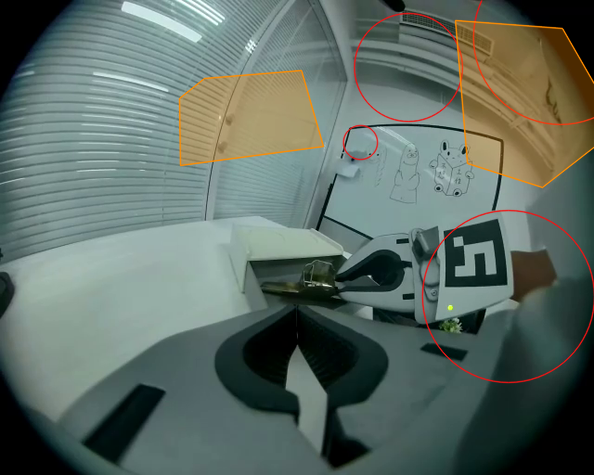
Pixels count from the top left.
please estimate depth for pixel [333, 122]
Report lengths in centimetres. 117.2 cm
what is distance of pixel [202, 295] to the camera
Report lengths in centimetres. 20.0 cm
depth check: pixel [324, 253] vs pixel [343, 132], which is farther Pixel [343, 132]
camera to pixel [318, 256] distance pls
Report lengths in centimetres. 30.0 cm
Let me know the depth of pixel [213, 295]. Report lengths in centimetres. 20.8 cm
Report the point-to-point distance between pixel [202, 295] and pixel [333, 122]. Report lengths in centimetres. 167.7 cm
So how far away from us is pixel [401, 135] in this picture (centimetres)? 74.9 cm
